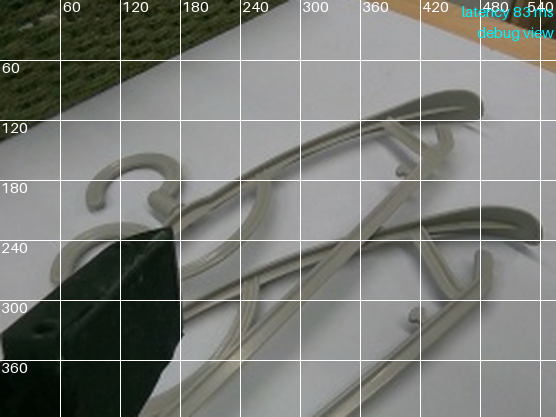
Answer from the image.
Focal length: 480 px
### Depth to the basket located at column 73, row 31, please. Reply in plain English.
Looks like 38.4cm.

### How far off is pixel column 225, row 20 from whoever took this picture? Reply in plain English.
The camera is 47.1cm from pixel column 225, row 20.

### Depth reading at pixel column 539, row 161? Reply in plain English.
Close to 32.0cm.

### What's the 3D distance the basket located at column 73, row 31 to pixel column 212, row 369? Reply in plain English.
Looks like 28.6cm.

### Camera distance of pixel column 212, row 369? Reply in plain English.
It's roughly 23.4cm from the lens.

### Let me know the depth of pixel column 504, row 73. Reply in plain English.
Somewhere near 39.4cm.

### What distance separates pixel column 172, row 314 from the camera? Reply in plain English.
9.4cm, roughly.

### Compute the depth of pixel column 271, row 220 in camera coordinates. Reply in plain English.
Close to 31.0cm.

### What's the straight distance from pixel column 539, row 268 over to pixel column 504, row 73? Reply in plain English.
20.6cm or so.

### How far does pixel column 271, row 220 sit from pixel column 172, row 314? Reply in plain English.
Close to 21.7cm.

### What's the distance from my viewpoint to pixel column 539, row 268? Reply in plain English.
Maybe 26.2cm.

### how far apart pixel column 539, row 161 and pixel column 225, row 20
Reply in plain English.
Roughly 31.5cm in a straight line.

